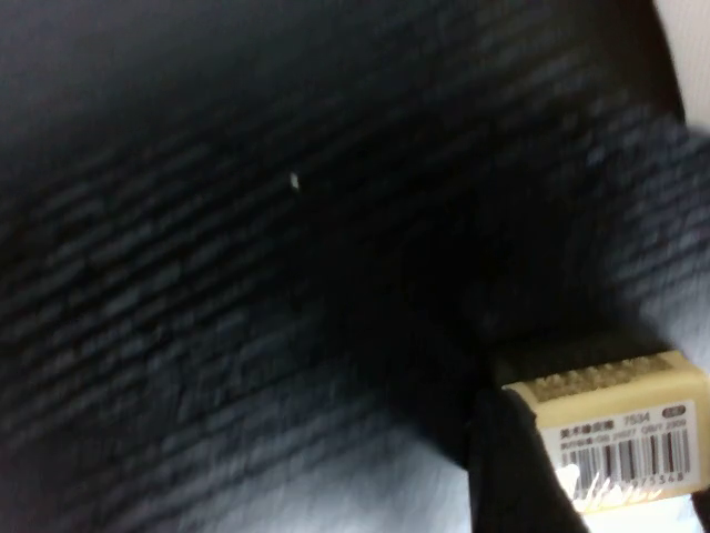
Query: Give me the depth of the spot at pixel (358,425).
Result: Its depth is about 0.136 metres.
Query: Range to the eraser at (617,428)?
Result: I'd estimate 0.111 metres.
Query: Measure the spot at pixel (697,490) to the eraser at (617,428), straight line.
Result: About 0.019 metres apart.
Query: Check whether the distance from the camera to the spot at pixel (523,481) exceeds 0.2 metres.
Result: No
